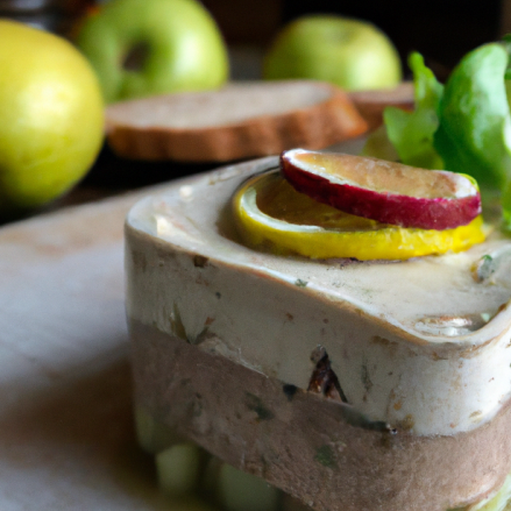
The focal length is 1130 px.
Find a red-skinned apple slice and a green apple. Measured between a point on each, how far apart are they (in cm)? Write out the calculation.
Red-skinned apple slice: pixel (383, 189), depth ≈ 25.1 cm
Green apple: pixel (334, 54), depth ≈ 60.3 cm
Gap across the image ≈ 9.4 cm
Depth gap = 60.3 - 25.1 = 35.2 cm
Total distance = √(gap across the image² + depth gap²) = √(9.4² + 35.2²) = 36.4 cm
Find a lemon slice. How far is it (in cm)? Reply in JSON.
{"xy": [333, 226], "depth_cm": 25.0}
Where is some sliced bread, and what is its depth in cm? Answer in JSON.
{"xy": [232, 122], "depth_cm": 48.7}
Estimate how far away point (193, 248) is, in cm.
24.5
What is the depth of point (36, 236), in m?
0.384
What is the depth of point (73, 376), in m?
0.304
